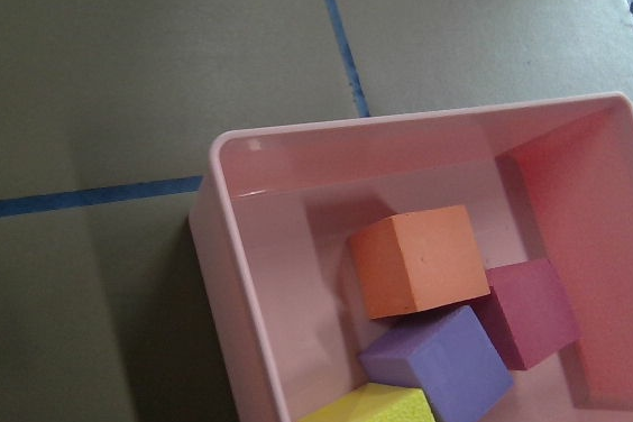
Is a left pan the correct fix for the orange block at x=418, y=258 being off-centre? no
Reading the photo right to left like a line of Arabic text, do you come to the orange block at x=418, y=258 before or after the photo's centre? before
